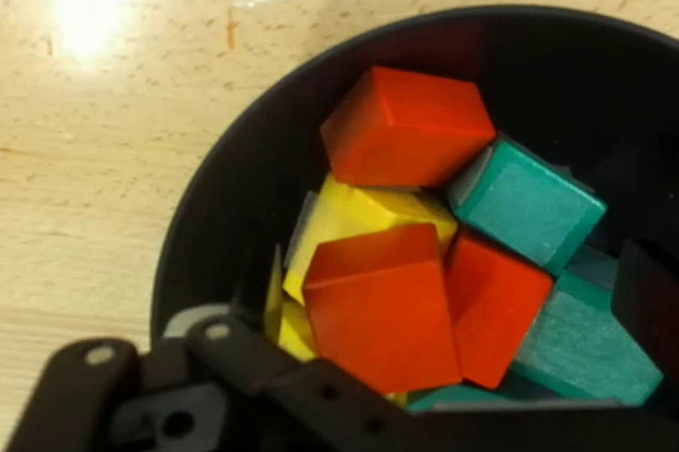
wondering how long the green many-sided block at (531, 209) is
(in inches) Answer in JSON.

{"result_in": 1.4}

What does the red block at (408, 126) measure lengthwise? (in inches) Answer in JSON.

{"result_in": 1.7}

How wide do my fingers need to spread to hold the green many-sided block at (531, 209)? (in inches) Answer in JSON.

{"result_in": 0.9}

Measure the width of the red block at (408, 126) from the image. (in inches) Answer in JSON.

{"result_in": 1.2}

